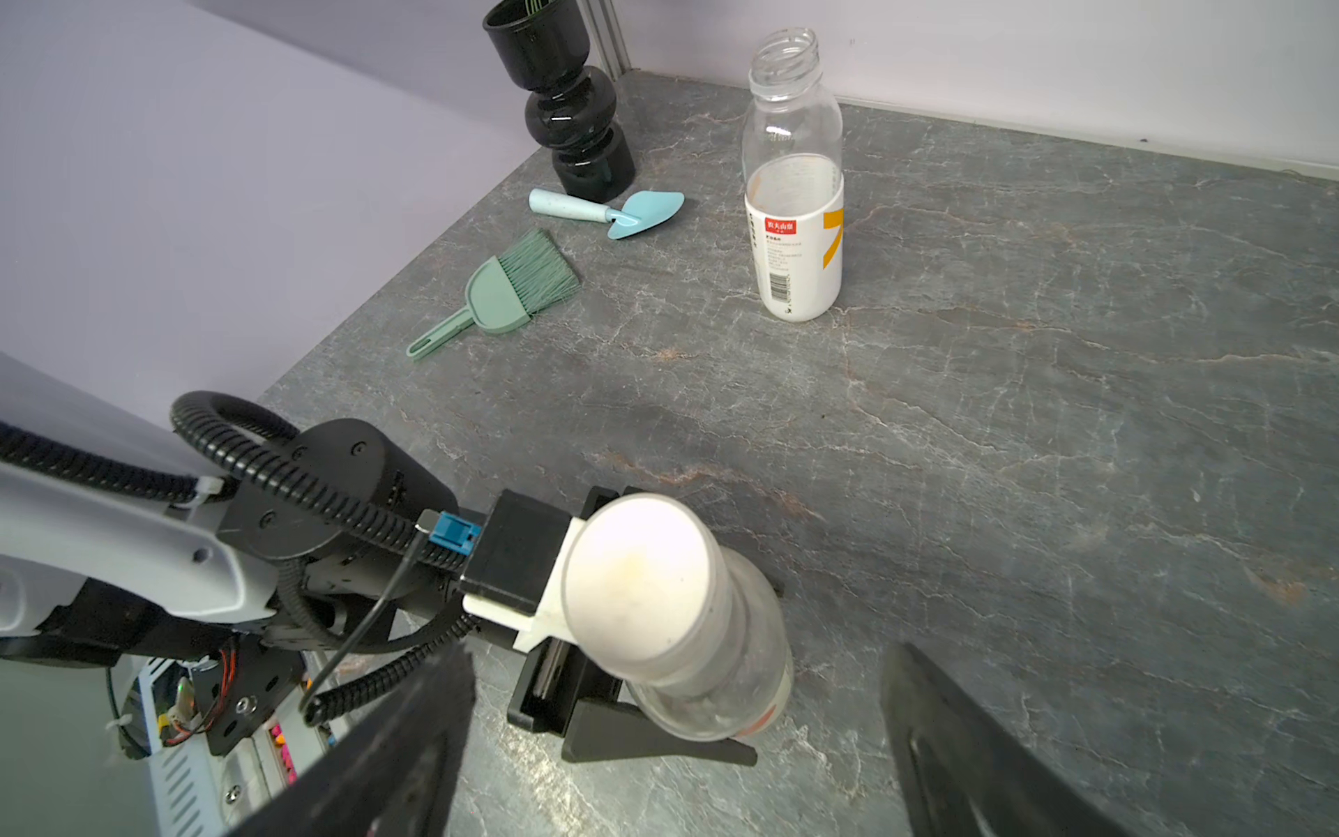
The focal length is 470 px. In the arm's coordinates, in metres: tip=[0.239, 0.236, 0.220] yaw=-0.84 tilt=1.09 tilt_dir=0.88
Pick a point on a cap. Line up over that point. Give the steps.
Cap: at (639, 579)
Going straight down, the gripper lands at: (772, 726)
Error right in the picture ~ -0.012 m
Error up in the picture ~ 0.020 m
Picture right, in the arm's axes = (cos(yaw), sin(yaw)) = (cos(-0.84), sin(-0.84)) = (0.667, -0.745)
Picture up, in the arm's axes = (-sin(yaw), cos(yaw)) = (0.745, 0.667)
Move = error right * picture right + error up * picture up = -0.012 * (0.667, -0.745) + 0.020 * (0.745, 0.667) = (0.007, 0.022) m
New position = tip + move = (0.239, 0.236) + (0.007, 0.022) = (0.246, 0.258) m
Length of the move = sqrt(0.007**2 + 0.022**2) = 0.023 m
Lined up before moving (within 0.02 m)? 0.023 >= 0.02, so no
